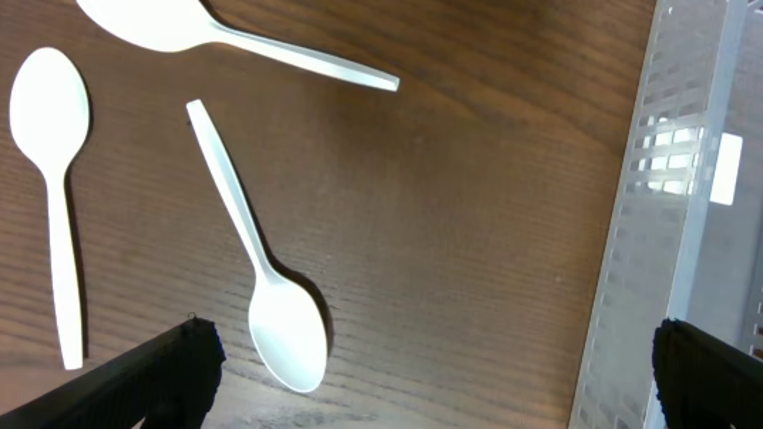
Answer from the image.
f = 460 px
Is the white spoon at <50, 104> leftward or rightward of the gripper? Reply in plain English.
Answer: From the hand's current position, the white spoon at <50, 104> is to the left.
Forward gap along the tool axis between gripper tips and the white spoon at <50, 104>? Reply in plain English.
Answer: The axial distance from the jaws to the white spoon at <50, 104> is 0.17 metres.
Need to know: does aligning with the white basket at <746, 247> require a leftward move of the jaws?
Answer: No
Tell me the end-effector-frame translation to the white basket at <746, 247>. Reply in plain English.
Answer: Using the gripper's own axes, the move from the fingertips to the white basket at <746, 247> is 0.21 metres right, 0.10 metres down and 0.18 metres forward.
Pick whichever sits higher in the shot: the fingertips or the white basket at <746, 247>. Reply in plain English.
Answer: In the shot, the white basket at <746, 247> appears higher than the fingertips.
